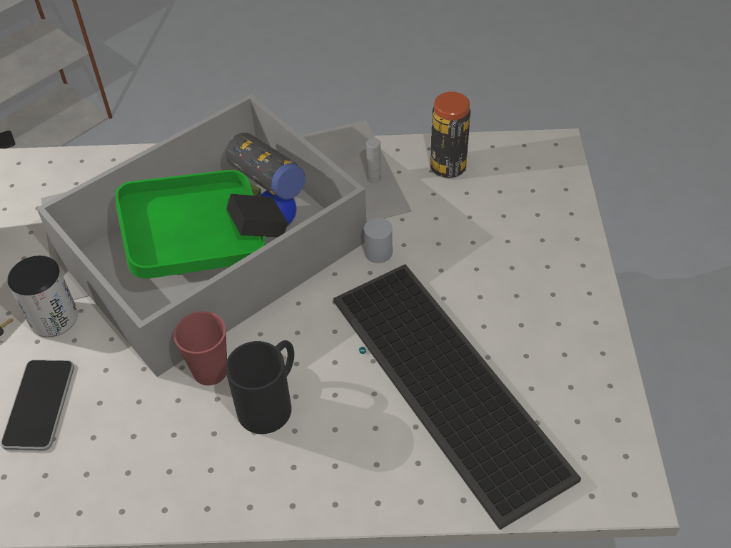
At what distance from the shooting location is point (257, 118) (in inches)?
62.15

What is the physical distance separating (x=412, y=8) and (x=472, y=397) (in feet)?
7.251

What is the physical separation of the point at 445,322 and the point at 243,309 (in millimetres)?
303

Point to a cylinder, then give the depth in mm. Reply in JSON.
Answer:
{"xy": [378, 240], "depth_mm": 1439}

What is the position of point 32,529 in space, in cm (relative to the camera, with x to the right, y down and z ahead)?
(-43.3, 33.2, 121.0)

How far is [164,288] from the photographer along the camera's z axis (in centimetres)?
145.6

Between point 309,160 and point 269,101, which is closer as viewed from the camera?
point 309,160

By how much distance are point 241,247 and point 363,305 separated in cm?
20.4

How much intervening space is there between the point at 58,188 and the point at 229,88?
144.2cm

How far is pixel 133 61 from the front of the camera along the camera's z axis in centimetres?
307.6

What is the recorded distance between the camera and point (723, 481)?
2.065 meters

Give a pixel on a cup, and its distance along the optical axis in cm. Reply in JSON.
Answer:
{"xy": [202, 338], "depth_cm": 134.2}

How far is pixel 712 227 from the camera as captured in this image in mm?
2544

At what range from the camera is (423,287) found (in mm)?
1431

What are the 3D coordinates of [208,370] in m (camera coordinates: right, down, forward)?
(-0.221, 0.136, 1.307)

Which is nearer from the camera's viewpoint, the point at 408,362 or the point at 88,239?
the point at 408,362

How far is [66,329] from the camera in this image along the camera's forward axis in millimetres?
1404

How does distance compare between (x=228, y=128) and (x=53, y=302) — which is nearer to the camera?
(x=53, y=302)

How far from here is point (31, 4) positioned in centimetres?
329.9
